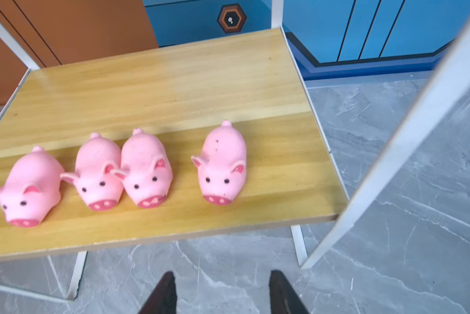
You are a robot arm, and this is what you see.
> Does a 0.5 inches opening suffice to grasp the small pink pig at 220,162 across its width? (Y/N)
N
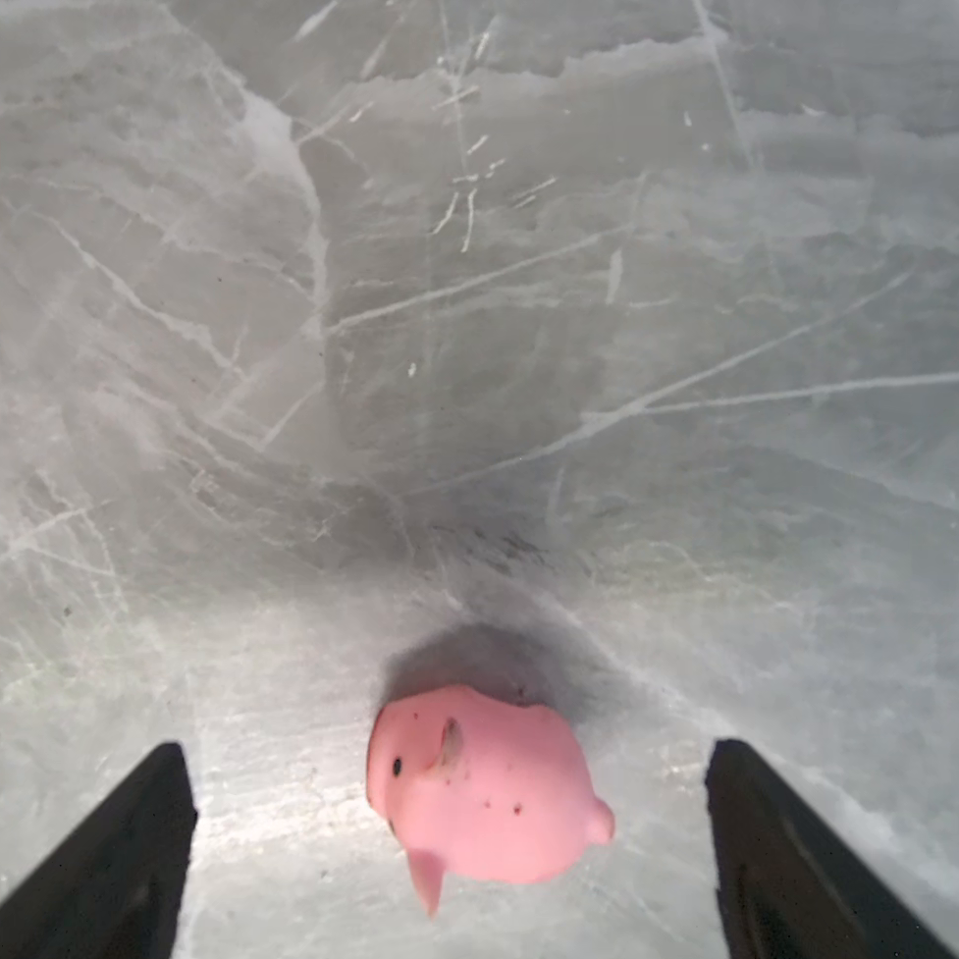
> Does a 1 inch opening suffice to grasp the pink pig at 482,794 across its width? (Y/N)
N
